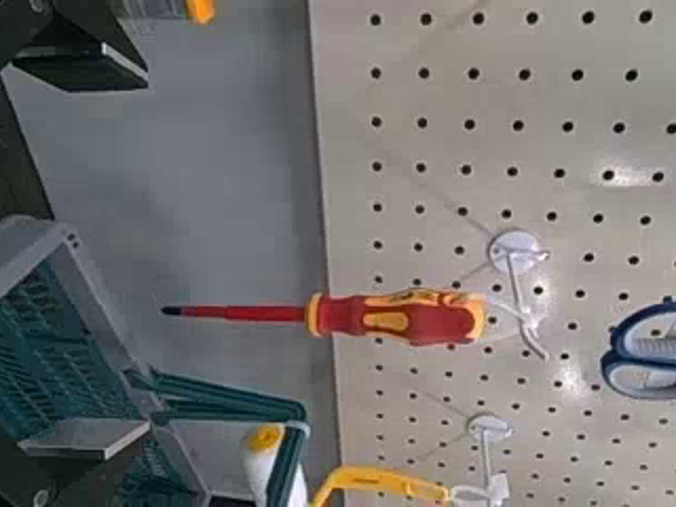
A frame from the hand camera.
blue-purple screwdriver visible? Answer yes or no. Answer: no
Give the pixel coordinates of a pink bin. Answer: not visible
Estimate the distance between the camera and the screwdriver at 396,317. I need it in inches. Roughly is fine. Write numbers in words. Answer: ten inches
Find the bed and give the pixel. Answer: not found
